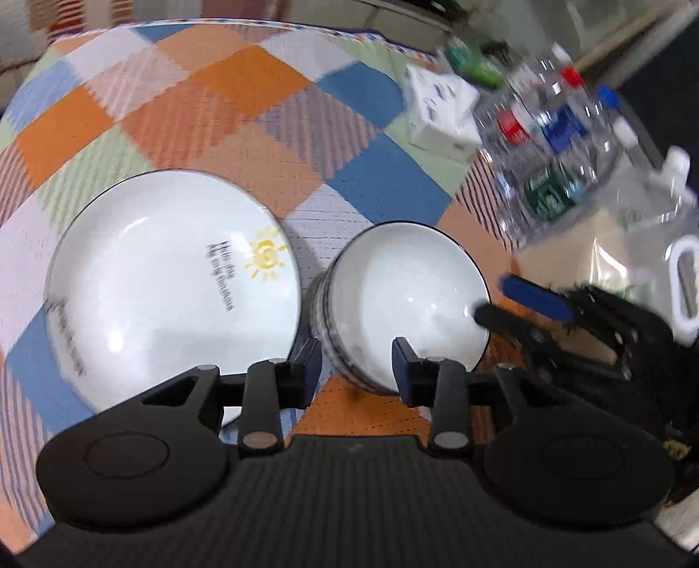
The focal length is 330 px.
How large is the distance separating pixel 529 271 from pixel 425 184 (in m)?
0.168

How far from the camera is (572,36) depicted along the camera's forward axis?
1227mm

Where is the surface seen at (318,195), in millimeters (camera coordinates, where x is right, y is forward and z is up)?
(-36, 329, 76)

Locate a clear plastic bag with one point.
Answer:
[647,245]

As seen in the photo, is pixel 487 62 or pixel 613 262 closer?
pixel 613 262

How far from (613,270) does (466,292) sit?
0.192 m

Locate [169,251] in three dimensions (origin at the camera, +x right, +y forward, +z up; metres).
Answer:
(-0.147, 0.231, 0.015)

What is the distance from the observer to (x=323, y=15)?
98.0cm

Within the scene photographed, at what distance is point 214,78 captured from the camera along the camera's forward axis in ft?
1.117

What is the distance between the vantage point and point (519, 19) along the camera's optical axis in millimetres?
1345

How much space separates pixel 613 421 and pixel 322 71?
494mm

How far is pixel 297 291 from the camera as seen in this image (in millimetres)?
234

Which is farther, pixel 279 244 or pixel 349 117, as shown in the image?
pixel 349 117

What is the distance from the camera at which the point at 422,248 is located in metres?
0.215

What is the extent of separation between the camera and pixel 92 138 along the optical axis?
0.837ft

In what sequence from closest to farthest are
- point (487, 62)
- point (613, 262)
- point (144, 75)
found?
point (613, 262) → point (144, 75) → point (487, 62)

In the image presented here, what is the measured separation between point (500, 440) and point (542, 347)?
0.124 metres

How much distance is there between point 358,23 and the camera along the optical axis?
104.4cm

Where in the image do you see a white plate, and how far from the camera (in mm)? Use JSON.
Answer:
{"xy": [166, 297], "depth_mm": 221}
